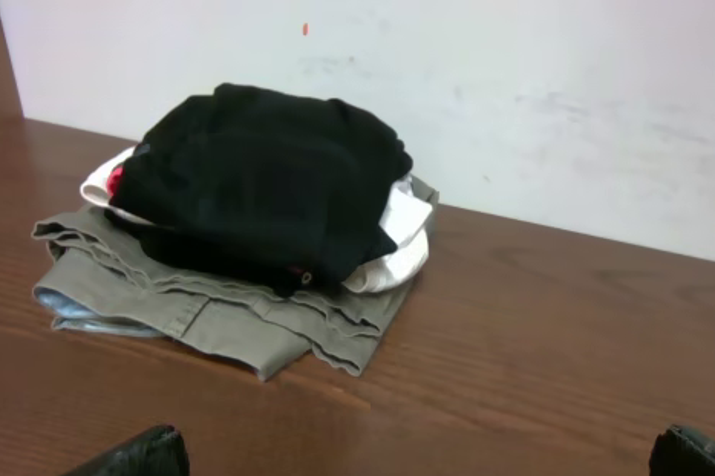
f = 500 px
Ignoring sideways offset, the white garment at pixel (386, 273) is ahead of the fingertips along the tool axis by 26.8 centimetres.
To line the gripper up with the white garment at pixel (386, 273), it needs to move 2.9 centimetres to the left.
With respect to the fingers, the black garment at pixel (264, 169) is located on the left.
Along the gripper's pointing direction, the black garment at pixel (264, 169) lies ahead of the fingertips by 27.6 centimetres.
